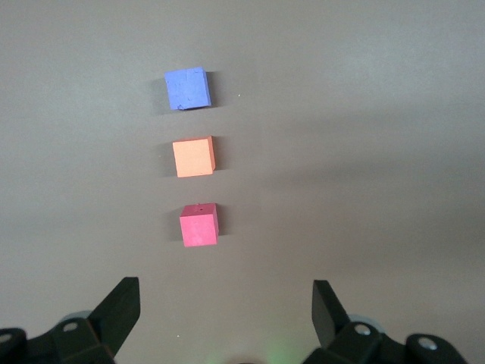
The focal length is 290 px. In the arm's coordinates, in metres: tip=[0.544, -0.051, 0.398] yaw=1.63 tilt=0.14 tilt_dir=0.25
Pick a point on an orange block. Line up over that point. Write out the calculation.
Orange block: at (194, 153)
Where the gripper would land: (233, 170)
Offset right in the picture ≈ -0.064 m
Offset up in the picture ≈ 0.043 m
Picture right, in the arm's axes = (cos(yaw), sin(yaw)) = (cos(1.63), sin(1.63)) = (-0.059, 0.998)
Picture up, in the arm's axes = (-sin(yaw), cos(yaw)) = (-0.998, -0.059)
Move = offset right · picture right + offset up · picture up = -0.064 · (-0.059, 0.998) + 0.043 · (-0.998, -0.059) = (-0.039, -0.066) m
New position = tip + move = (0.544, -0.051) + (-0.039, -0.066) = (0.505, -0.117) m
Distance to move = √((-0.039)² + (-0.066)²) = 0.077 m
Lined up before the move (within 0.02 m)? 0.077 ≥ 0.02, so no
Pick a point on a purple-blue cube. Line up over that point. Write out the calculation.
Purple-blue cube: at (187, 87)
Where the gripper would land: (233, 170)
Offset right in the picture ≈ -0.067 m
Offset up in the picture ≈ 0.147 m
Picture right, in the arm's axes = (cos(yaw), sin(yaw)) = (cos(1.63), sin(1.63)) = (-0.059, 0.998)
Picture up, in the arm's axes = (-sin(yaw), cos(yaw)) = (-0.998, -0.059)
Move = offset right · picture right + offset up · picture up = -0.067 · (-0.059, 0.998) + 0.147 · (-0.998, -0.059) = (-0.143, -0.076) m
New position = tip + move = (0.544, -0.051) + (-0.143, -0.076) = (0.401, -0.127) m
Distance to move = √((-0.143)² + (-0.076)²) = 0.162 m
Lined up before the move (within 0.02 m)? 0.162 ≥ 0.02, so no
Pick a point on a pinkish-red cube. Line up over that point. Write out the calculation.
Pinkish-red cube: at (199, 225)
Where the gripper would land: (233, 170)
Offset right in the picture ≈ -0.063 m
Offset up in the picture ≈ -0.087 m
Picture right, in the arm's axes = (cos(yaw), sin(yaw)) = (cos(1.63), sin(1.63)) = (-0.059, 0.998)
Picture up, in the arm's axes = (-sin(yaw), cos(yaw)) = (-0.998, -0.059)
Move = offset right · picture right + offset up · picture up = -0.063 · (-0.059, 0.998) + (-0.087) · (-0.998, -0.059) = (0.091, -0.058) m
New position = tip + move = (0.544, -0.051) + (0.091, -0.058) = (0.635, -0.109) m
Distance to move = √(0.091² + (-0.058)²) = 0.108 m
Lined up before the move (within 0.02 m)? 0.108 ≥ 0.02, so no
